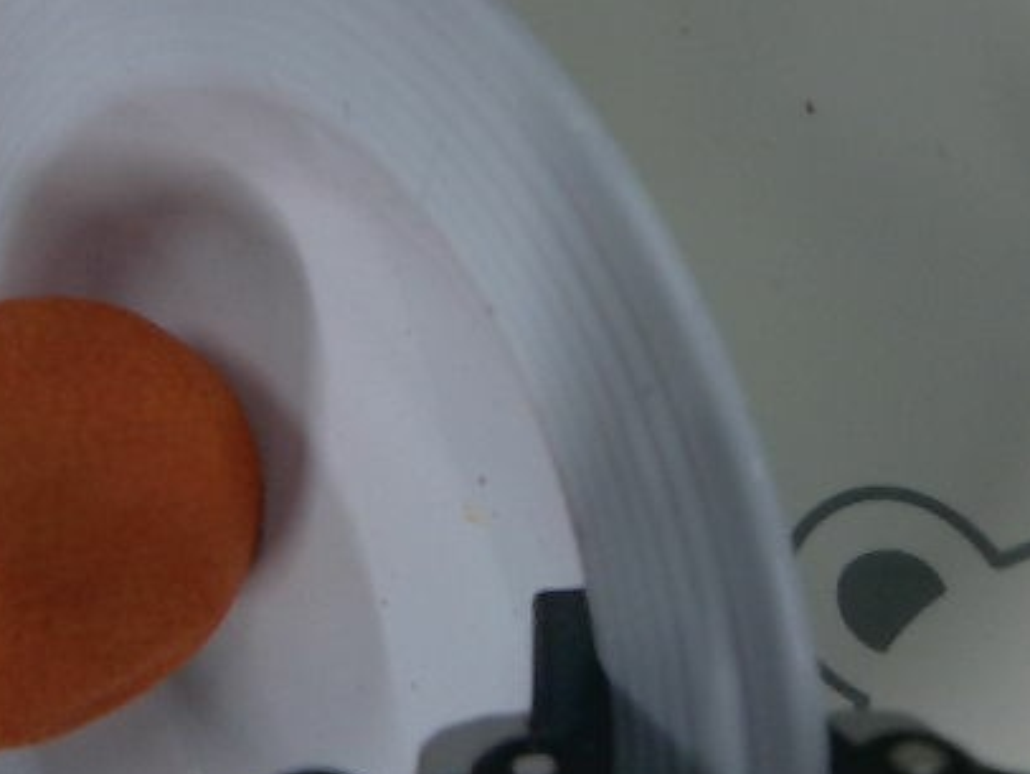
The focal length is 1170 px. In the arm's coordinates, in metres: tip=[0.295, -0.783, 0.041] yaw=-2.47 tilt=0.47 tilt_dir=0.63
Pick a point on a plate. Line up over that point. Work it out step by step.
Plate: pixel (224, 110)
Where the gripper would land: (708, 588)
Gap right in the image ~ -0.052 m
Gap up in the image ~ 0.077 m
Image right, in the arm's axes = (cos(yaw), sin(yaw)) = (cos(-2.47), sin(-2.47)) = (-0.783, -0.622)
Image up, in the arm's axes = (-sin(yaw), cos(yaw)) = (0.622, -0.783)
Move = gap right * image right + gap up * image up = -0.052 * (-0.783, -0.622) + 0.077 * (0.622, -0.783) = (0.089, -0.028) m
Target = tip + move = (0.295, -0.783) + (0.089, -0.028) = (0.384, -0.811) m
Distance to move = sqrt(0.089**2 + (-0.028)**2) = 0.093 m
Already lined up (within 0.02 m)? 0.093 >= 0.02, so no
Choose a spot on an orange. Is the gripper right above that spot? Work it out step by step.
Orange: pixel (16, 485)
Where the gripper would land: (708, 588)
Gap right in the image ~ -0.082 m
Gap up in the image ~ 0.024 m
Image right, in the arm's axes = (cos(yaw), sin(yaw)) = (cos(-2.47), sin(-2.47)) = (-0.783, -0.622)
Image up, in the arm's axes = (-sin(yaw), cos(yaw)) = (0.622, -0.783)
Move = gap right * image right + gap up * image up = -0.082 * (-0.783, -0.622) + 0.024 * (0.622, -0.783) = (0.079, 0.032) m
Target = tip + move = (0.295, -0.783) + (0.079, 0.032) = (0.374, -0.751) m
Distance to move = sqrt(0.079**2 + 0.032**2) = 0.085 m
Lined up (within 0.02 m)? 0.085 >= 0.02, so no
